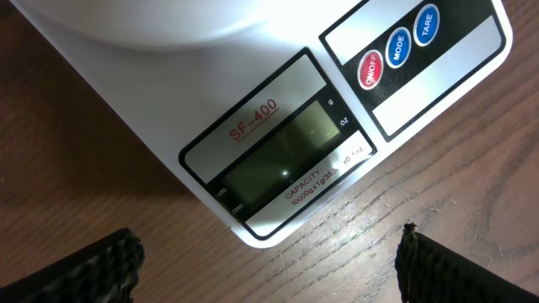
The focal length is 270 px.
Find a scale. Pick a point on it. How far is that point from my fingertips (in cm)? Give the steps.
Where the fingertips would meet: at (268, 248), depth: about 9.5 cm
Scale: at (270, 112), depth: about 11.0 cm
Forward = object depth - fingertip depth = 11.0 - 9.5 = 1.5 cm
Right of the fingertips: about 0.1 cm
Down from the fingertips: about -4.9 cm
Total distance = sqrt(forward^2 + right^2 + down^2) = sqrt(1.5^2 + 0.1^2 + (-4.9)^2) = 5.1 cm
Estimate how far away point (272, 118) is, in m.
0.111
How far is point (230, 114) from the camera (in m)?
0.108
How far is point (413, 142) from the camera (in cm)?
14.0
